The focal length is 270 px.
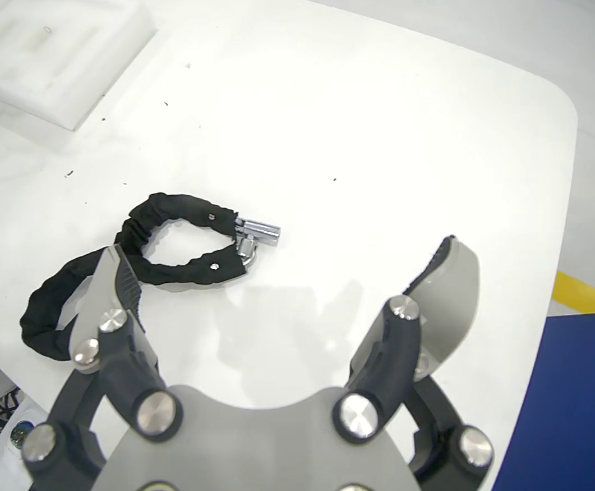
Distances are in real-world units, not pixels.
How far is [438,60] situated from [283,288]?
0.356 meters

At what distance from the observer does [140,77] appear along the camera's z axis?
0.324 metres

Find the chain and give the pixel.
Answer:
[165, 265]

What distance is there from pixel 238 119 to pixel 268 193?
0.107 meters

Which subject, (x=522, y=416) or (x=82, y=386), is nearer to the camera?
(x=82, y=386)

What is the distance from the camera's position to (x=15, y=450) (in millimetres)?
402

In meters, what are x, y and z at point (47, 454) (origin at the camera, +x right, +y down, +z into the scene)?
(-0.059, 0.050, 0.054)

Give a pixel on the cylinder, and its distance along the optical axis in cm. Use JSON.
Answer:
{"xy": [259, 231], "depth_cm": 25.8}

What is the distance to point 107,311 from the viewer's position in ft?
0.270

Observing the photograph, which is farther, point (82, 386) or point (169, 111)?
point (169, 111)

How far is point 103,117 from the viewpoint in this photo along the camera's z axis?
305mm

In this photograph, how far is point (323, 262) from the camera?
0.885 feet

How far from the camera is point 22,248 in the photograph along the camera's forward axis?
0.843ft

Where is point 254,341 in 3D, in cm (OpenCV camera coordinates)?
(-4.3, 8.9, 24.8)

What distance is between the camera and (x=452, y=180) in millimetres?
299

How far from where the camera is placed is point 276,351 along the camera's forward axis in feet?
0.809

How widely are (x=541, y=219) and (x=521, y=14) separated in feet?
5.683

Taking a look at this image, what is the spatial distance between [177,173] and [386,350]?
11.38 inches

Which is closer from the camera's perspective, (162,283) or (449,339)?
(449,339)
